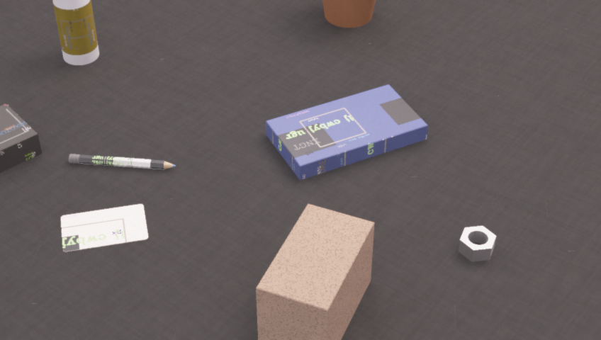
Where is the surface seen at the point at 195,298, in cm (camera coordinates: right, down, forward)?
(-10.1, 12.4, 96.2)

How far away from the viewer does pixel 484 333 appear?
92.8cm

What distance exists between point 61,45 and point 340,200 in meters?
0.434

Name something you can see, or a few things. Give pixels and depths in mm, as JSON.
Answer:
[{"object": "box", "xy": [345, 131], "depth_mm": 1123}, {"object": "nut", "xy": [475, 249], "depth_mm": 987}]

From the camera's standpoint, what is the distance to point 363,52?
1282 mm

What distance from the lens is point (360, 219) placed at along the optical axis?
929 millimetres

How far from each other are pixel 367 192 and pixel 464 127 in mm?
163

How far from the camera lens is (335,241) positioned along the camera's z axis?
907 mm

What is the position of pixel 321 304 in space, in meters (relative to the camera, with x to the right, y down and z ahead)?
(0.018, 0.114, 0.850)

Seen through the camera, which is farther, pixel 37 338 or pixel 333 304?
pixel 37 338

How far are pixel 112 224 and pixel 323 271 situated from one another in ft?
0.886

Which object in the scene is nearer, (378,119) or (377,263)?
(377,263)

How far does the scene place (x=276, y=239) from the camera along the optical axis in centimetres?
102.2

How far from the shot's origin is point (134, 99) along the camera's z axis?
1205 mm

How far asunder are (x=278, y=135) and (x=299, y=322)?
302 millimetres

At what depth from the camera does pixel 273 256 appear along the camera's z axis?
3.296 ft

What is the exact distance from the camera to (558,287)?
97.1 centimetres

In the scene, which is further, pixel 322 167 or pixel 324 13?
pixel 324 13
